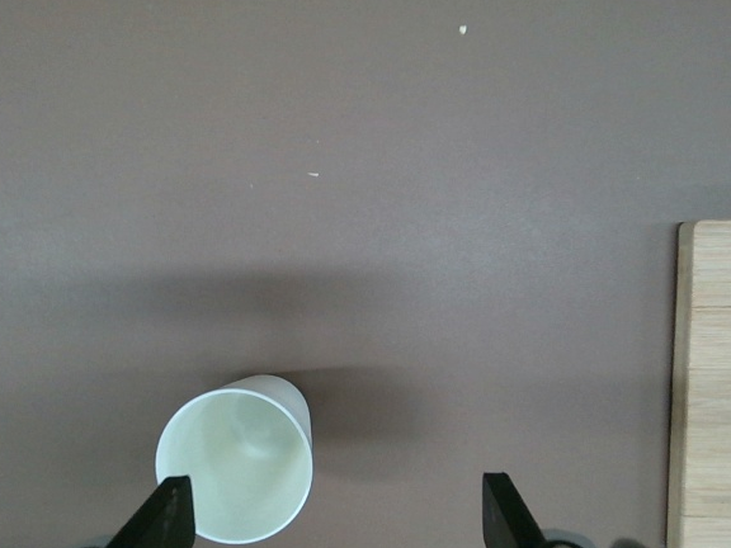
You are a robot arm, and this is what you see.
The wooden cutting board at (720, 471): how far in front of the fingers, along the direction the hand points? I need it in centimetres. Digits only.
=> 12.7
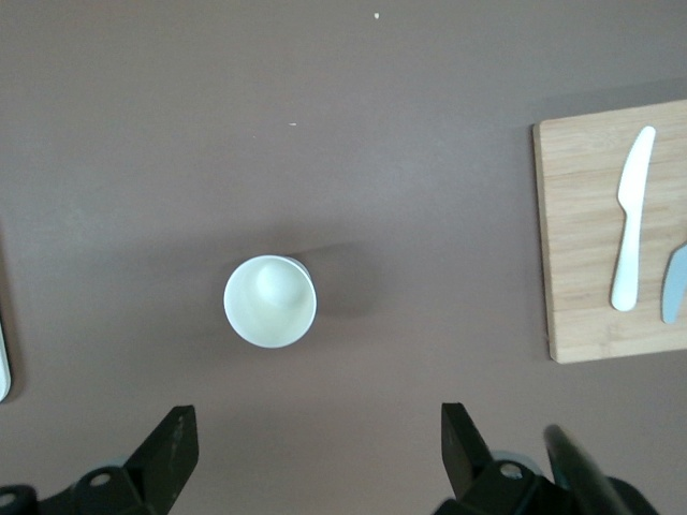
The wooden cutting board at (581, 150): how far in front of the fingers, along the direction the hand points? I need it in centimetres. Digits only.
=> 23.5
